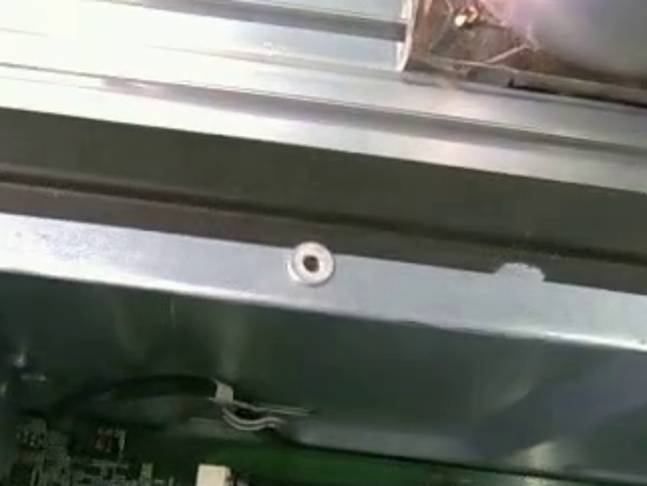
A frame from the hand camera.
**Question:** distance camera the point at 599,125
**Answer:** 31.1 cm.

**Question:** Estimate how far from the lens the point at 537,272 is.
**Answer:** 9.0 cm.

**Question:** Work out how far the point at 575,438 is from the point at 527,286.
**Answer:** 11.5 cm.

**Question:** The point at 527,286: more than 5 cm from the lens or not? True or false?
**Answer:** True.

